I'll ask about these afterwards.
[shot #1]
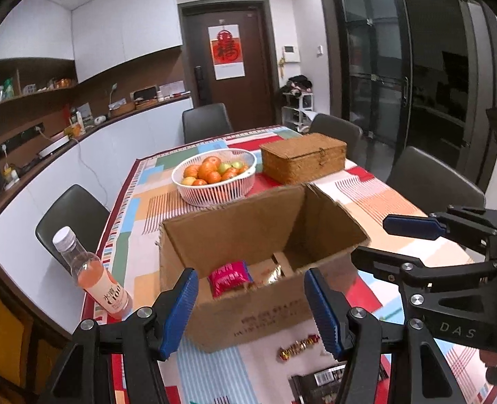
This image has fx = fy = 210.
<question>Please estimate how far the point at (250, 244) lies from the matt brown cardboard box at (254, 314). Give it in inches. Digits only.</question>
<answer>6.1</answer>
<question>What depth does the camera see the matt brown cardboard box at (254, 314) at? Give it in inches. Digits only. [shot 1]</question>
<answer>8.1</answer>
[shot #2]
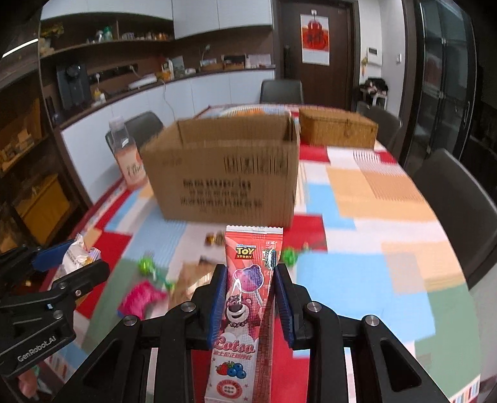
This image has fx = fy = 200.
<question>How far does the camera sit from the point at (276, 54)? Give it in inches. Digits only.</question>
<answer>68.9</answer>
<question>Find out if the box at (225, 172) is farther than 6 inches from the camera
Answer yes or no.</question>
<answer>Yes</answer>
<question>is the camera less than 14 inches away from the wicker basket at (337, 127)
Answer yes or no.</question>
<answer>No</answer>
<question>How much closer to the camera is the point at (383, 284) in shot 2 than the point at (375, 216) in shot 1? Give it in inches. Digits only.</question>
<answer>9.1</answer>
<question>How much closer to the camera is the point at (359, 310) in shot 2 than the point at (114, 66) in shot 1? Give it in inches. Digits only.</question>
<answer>42.6</answer>
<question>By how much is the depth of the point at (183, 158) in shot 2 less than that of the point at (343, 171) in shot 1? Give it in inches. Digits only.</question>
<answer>15.3</answer>
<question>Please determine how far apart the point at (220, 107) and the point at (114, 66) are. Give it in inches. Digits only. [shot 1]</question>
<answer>42.5</answer>
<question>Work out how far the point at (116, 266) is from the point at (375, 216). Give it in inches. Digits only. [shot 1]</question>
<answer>25.0</answer>
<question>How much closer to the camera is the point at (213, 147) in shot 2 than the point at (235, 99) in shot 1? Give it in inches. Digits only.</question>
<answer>79.5</answer>
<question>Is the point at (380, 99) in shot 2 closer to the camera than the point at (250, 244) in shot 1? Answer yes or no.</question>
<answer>No</answer>
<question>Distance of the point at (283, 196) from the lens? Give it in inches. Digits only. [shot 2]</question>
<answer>10.9</answer>
